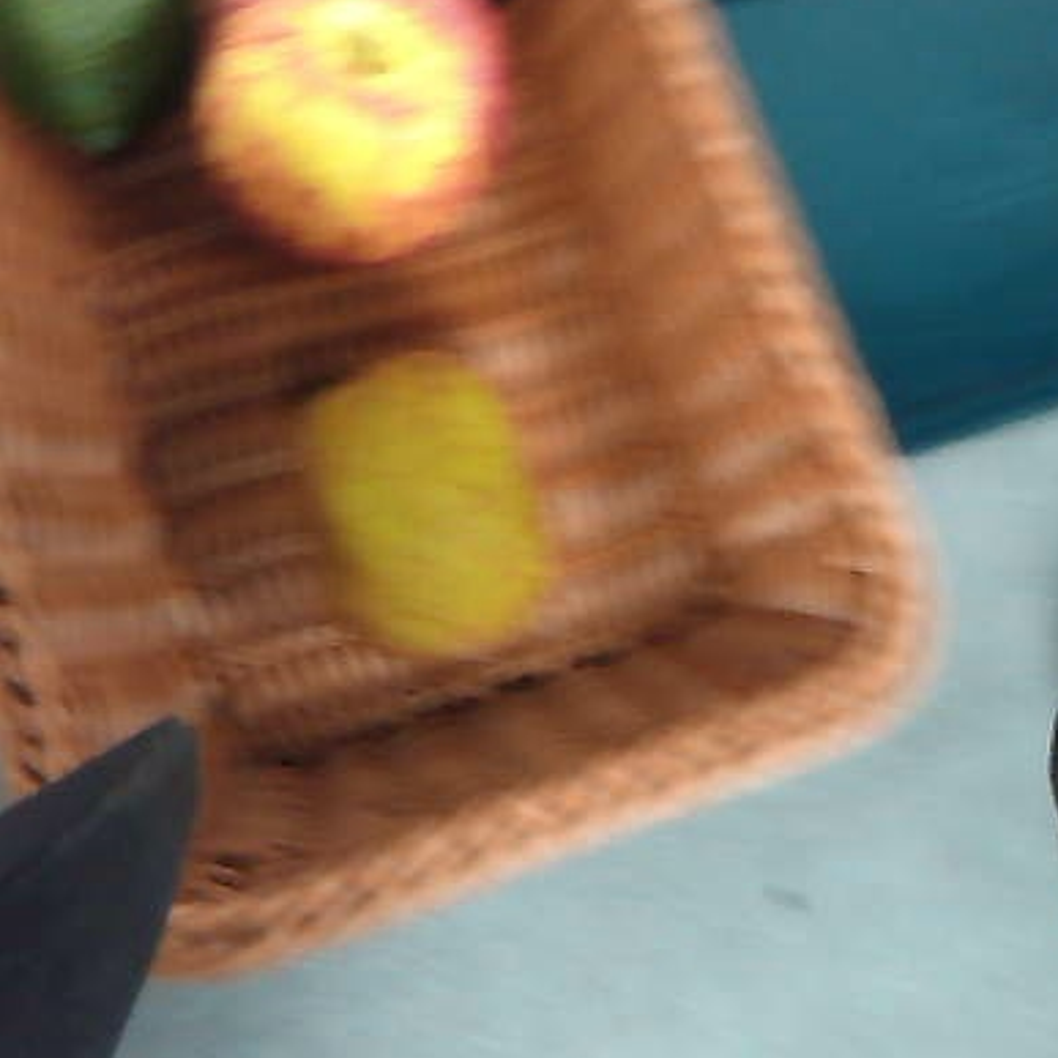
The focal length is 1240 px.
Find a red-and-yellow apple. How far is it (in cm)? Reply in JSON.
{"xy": [351, 88], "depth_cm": 27.0}
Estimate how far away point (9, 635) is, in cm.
24.4
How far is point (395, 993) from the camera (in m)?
0.295
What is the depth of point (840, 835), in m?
0.326
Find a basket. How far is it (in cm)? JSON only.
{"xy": [107, 356], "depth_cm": 31.0}
